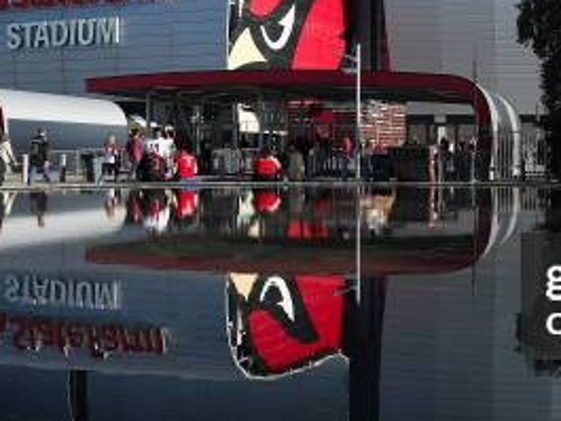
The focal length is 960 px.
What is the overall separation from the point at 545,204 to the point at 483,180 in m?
15.3

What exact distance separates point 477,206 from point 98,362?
18.5 meters

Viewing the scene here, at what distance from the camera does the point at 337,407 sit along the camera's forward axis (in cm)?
533

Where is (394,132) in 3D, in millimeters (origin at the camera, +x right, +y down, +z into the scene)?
(7573, -5192, 63134)

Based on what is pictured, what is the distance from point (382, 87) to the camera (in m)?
42.7

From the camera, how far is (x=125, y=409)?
5.40 metres

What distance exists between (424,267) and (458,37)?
5599 cm

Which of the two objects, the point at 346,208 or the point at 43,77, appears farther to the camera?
the point at 43,77

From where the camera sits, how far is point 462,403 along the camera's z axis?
537 centimetres

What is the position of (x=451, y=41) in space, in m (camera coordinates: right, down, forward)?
(11.83, -11.73, 65.12)

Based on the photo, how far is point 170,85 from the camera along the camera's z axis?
4529cm

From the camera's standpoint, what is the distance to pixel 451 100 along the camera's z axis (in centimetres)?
4775

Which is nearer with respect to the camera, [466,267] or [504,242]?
[466,267]

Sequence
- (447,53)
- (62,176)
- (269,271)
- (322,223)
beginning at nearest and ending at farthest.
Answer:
1. (269,271)
2. (322,223)
3. (62,176)
4. (447,53)

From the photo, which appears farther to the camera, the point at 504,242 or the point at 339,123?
the point at 339,123

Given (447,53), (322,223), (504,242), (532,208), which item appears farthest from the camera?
(447,53)

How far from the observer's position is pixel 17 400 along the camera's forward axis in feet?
18.4

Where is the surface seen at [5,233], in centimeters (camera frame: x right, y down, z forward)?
(-440, 35, 1628)

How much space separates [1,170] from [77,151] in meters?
10.2

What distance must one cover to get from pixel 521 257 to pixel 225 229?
6.04 m

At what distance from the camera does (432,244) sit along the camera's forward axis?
14.2 m

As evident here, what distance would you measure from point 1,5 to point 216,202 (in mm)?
39448

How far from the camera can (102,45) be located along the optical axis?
187ft
